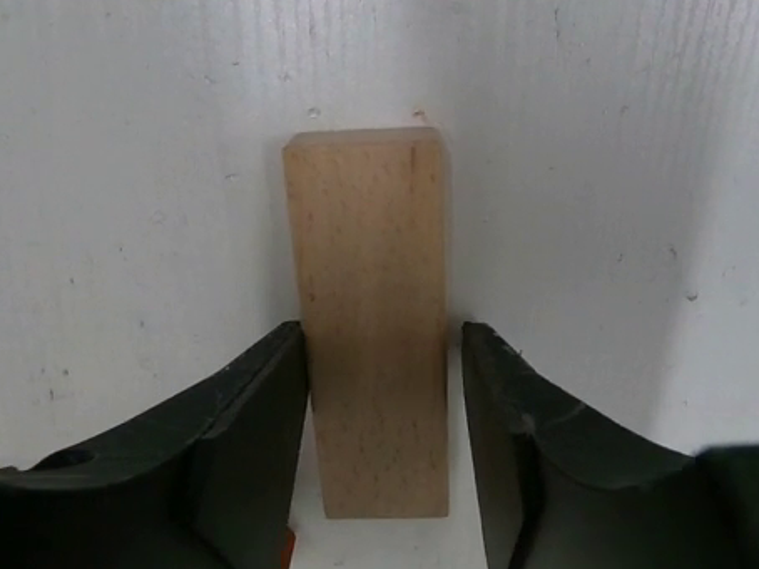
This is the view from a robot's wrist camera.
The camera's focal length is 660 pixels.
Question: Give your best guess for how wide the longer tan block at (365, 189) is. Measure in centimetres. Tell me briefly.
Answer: The width across the longer tan block at (365, 189) works out to 2.9 cm.

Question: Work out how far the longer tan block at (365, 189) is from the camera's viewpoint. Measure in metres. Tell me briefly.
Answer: The longer tan block at (365, 189) appears at a camera distance of 0.125 m.

